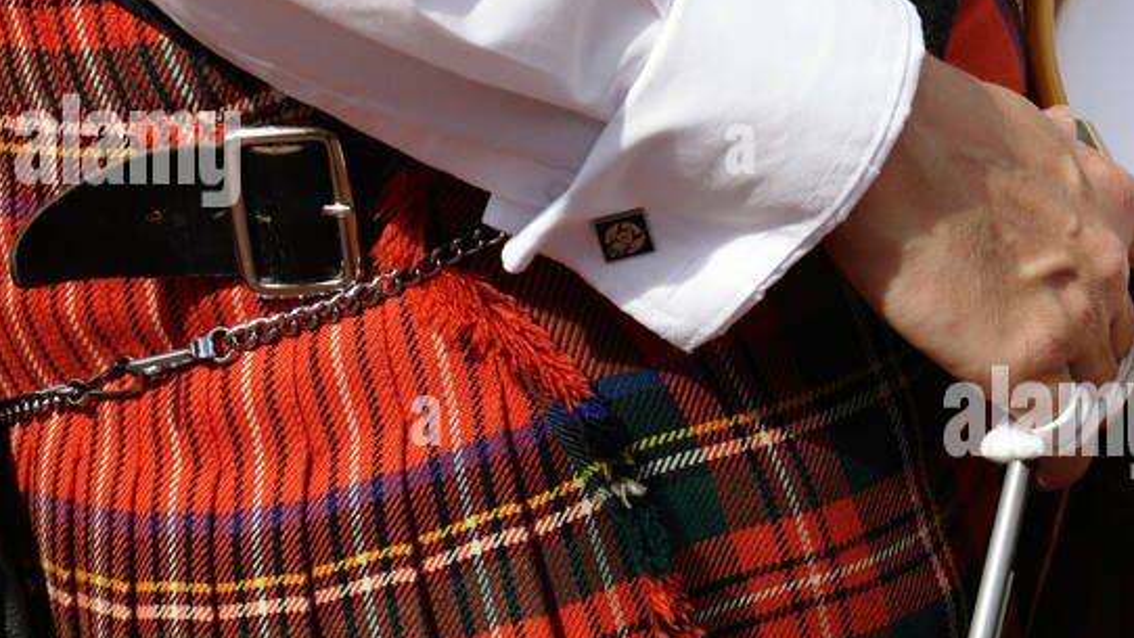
### Give me the direct distance from the silver belt buckle at (329,208) to the shirt cuff at (731,128).
131 mm

### What depth does the camera see the shirt cuff at (731,128) at?
928 mm

### Pixel (946,475) or pixel (584,63), farther from camera?
Pixel (946,475)

### Find the depth of the silver belt buckle at (329,208).
977 mm

### Find the distance between pixel (147,231) and the camera.
975 mm

### Compute the depth of pixel (534,402) in camera coordinates.
995 mm

